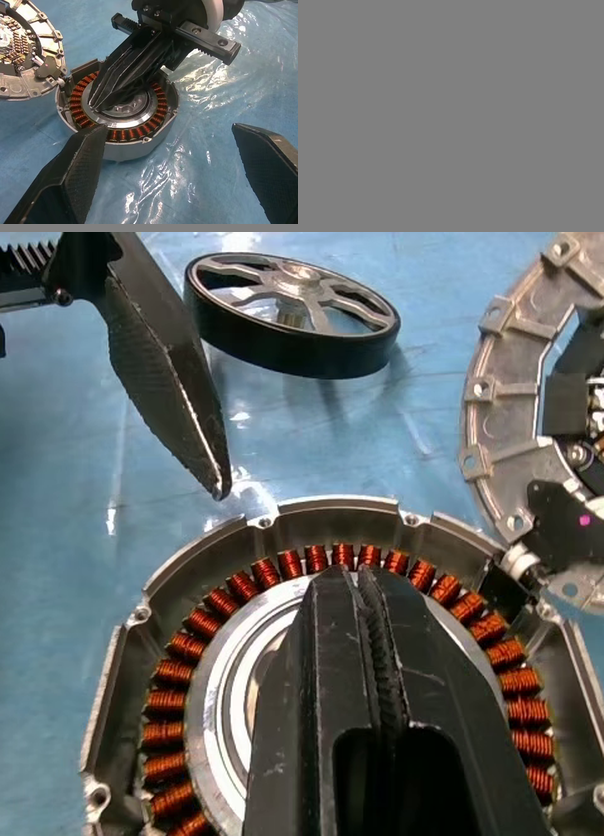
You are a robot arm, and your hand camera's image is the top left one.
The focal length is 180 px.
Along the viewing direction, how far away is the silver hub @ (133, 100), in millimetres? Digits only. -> 141
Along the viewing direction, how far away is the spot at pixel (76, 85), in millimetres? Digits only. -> 148
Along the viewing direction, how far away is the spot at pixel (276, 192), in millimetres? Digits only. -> 70
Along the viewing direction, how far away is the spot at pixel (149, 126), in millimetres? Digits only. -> 132
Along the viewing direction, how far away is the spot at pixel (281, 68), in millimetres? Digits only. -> 278
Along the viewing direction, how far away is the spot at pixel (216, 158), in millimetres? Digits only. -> 155
